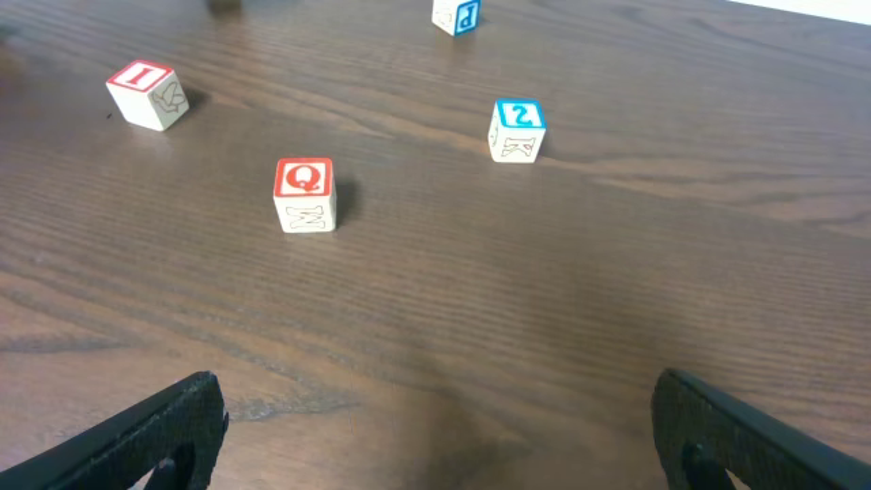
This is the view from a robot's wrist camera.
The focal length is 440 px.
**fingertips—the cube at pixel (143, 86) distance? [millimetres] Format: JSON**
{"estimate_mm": 290}

